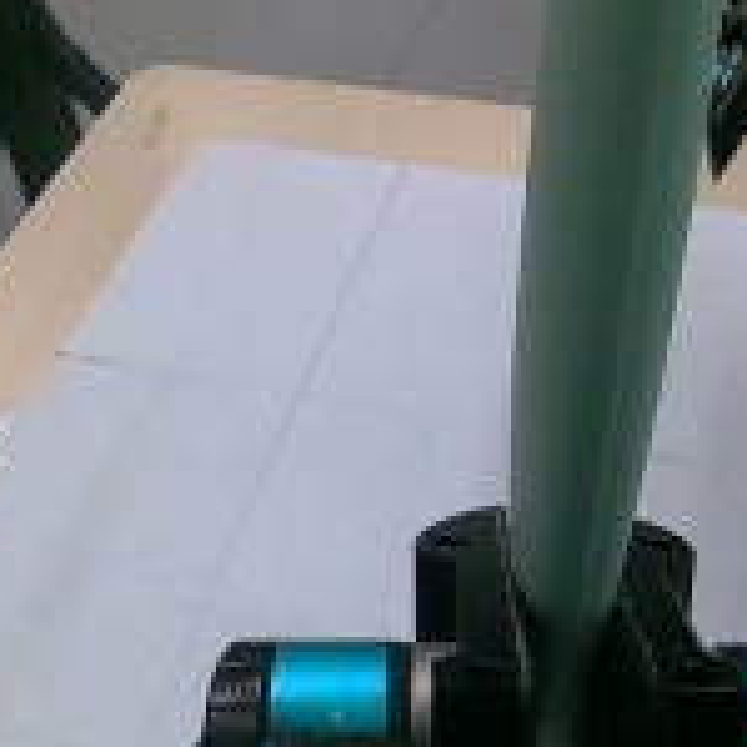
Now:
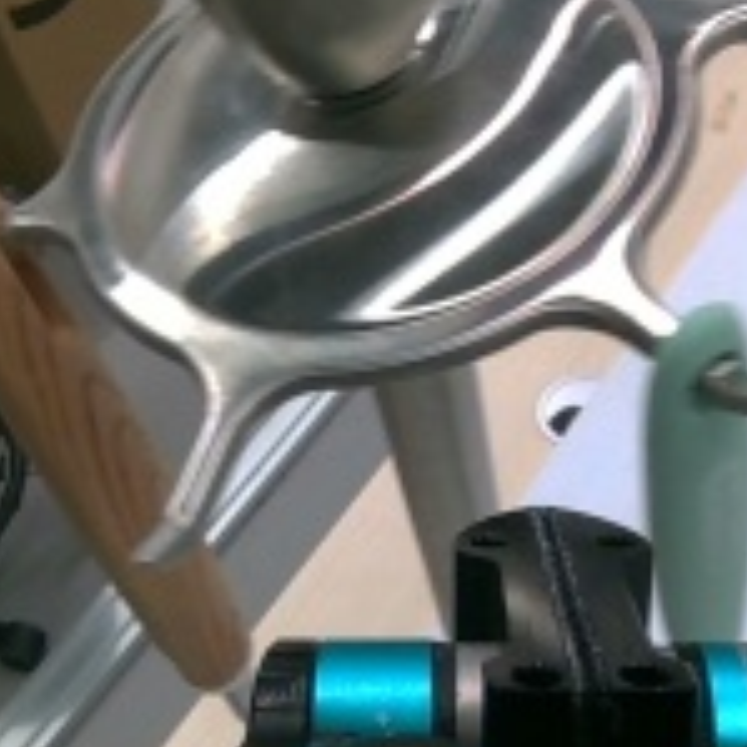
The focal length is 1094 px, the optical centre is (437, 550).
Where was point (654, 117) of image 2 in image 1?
moved
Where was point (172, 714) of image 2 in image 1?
out of view
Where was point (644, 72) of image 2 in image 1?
moved
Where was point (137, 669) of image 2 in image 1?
out of view
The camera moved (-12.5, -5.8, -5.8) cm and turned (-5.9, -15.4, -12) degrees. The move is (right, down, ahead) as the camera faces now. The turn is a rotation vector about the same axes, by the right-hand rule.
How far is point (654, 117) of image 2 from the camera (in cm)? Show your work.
Same point in image 1: it moved, so can't triangulate
Estimated depth: about 13.4 cm
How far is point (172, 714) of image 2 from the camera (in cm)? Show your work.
Same point in image 1: out of view, so can't triangulate
Estimated depth: about 124.6 cm
